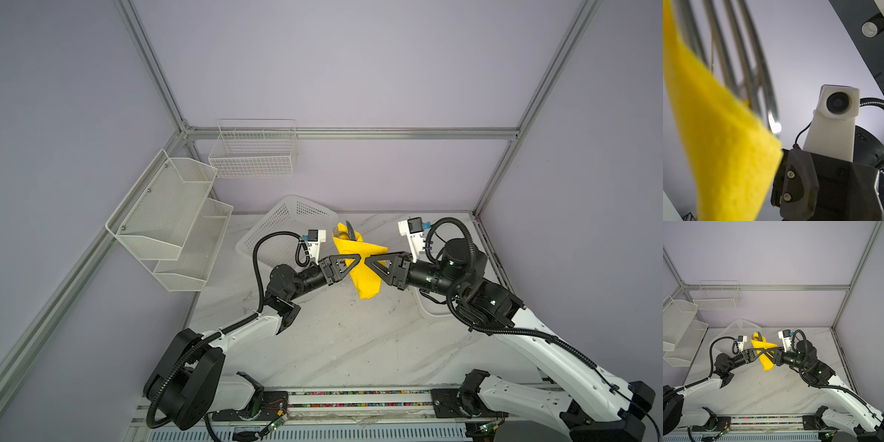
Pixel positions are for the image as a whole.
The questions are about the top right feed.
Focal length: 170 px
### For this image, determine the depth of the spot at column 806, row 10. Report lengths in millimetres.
Relative to the camera, the spot at column 806, row 10 sits at a depth of 753 mm.

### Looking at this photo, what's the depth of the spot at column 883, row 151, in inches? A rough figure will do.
The estimated depth of the spot at column 883, row 151 from the camera is 11 in.

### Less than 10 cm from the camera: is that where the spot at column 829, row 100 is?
No.

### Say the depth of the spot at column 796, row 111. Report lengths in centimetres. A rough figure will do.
From the lens, the spot at column 796, row 111 is about 76 cm away.

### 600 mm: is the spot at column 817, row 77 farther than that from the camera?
Yes.

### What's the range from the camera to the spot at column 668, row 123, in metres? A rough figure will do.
Relative to the camera, the spot at column 668, row 123 sits at a depth of 0.61 m.

